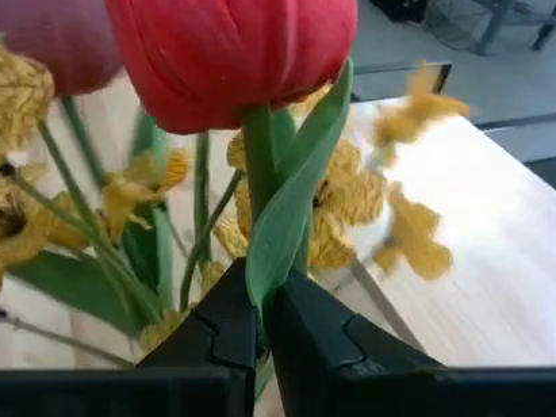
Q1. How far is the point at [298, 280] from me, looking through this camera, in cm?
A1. It's roughly 9.2 cm from the lens.

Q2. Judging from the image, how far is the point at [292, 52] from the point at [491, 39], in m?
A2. That's roughly 3.467 m.

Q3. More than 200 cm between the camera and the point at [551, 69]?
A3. yes

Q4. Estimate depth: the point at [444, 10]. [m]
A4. Around 3.453 m.

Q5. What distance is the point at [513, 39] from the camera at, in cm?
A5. Roughly 327.5 cm.

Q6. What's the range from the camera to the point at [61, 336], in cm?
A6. About 35.1 cm.

